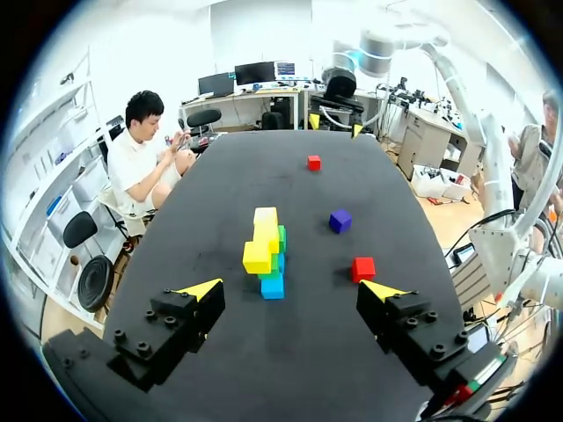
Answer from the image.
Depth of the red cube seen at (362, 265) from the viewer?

26.3 centimetres

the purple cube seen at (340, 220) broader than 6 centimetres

no

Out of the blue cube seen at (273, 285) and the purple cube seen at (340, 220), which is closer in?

the blue cube

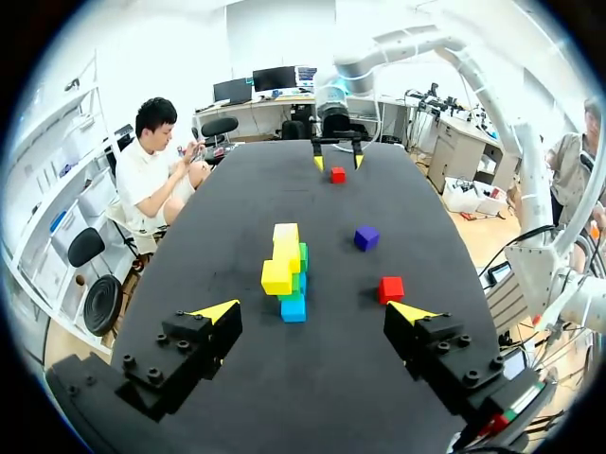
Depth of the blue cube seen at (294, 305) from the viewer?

24.7 centimetres

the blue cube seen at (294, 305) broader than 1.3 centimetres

yes

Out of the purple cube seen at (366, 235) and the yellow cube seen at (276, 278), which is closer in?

the yellow cube

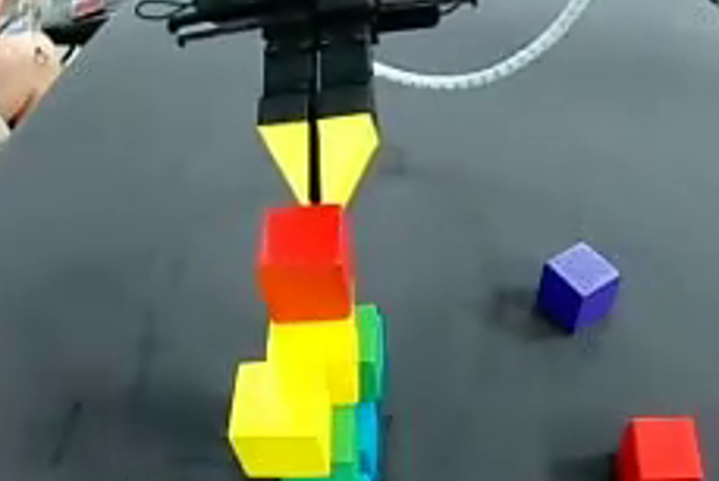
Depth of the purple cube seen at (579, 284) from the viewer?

33.1 centimetres

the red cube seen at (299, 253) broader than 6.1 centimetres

no

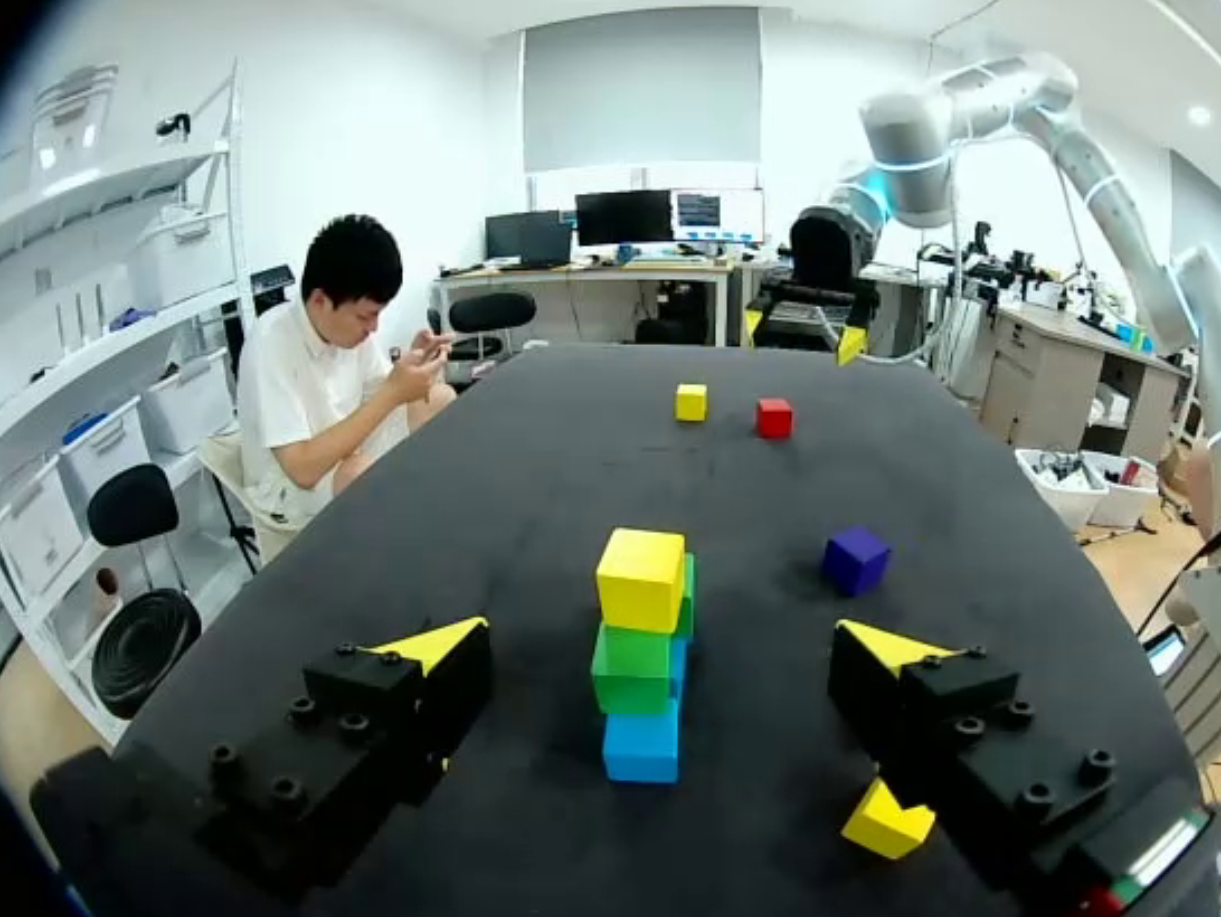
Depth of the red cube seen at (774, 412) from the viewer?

46.4 centimetres

